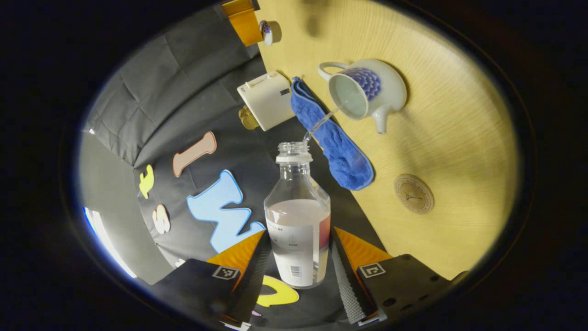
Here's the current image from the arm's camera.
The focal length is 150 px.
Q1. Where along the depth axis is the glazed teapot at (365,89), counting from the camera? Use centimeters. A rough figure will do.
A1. 10 centimeters

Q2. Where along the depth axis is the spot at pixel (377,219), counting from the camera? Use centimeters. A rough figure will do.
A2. 44 centimeters

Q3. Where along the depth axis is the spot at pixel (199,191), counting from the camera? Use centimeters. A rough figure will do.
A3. 58 centimeters

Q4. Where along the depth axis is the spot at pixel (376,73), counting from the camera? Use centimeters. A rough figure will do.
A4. 10 centimeters

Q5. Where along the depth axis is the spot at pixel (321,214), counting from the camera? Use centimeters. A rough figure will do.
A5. 11 centimeters

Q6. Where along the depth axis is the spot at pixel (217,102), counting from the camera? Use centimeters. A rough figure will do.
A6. 64 centimeters

